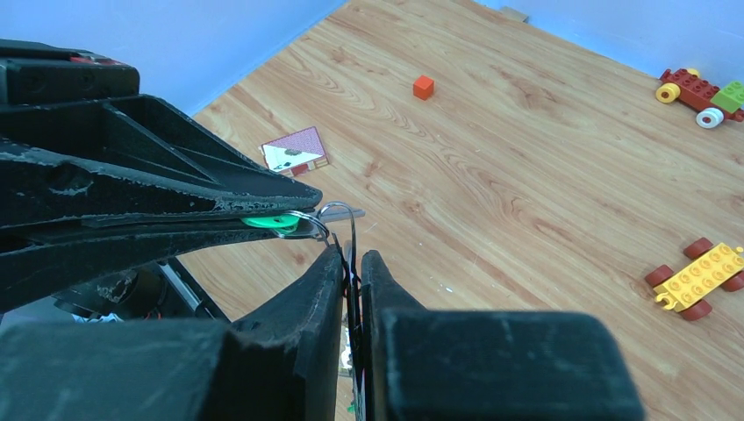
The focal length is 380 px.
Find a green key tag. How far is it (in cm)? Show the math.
Pixel: (282, 223)
Endpoints: (246, 224), (297, 224)
Size in the image = 297 − 246 = 51 px
Physical size ≈ 1.8 cm
Depth = focal length × physical size ÷ size in the image = 380 × 1.8 ÷ 51 = 13.4 cm
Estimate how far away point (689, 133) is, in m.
0.540
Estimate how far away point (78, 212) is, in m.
0.098
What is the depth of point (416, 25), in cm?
71.3
